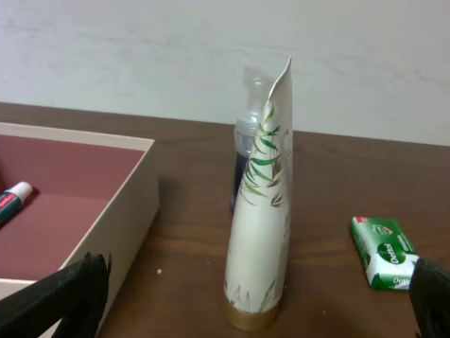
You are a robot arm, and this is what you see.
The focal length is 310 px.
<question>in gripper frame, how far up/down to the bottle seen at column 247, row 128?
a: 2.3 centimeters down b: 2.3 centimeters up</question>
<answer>a</answer>
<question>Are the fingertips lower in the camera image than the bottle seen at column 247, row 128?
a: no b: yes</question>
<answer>b</answer>
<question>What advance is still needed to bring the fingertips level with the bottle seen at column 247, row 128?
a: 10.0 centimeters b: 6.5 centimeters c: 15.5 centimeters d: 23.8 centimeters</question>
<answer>d</answer>
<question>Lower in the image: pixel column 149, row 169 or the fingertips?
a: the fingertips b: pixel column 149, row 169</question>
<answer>a</answer>
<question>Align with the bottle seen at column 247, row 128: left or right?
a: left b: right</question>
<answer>a</answer>
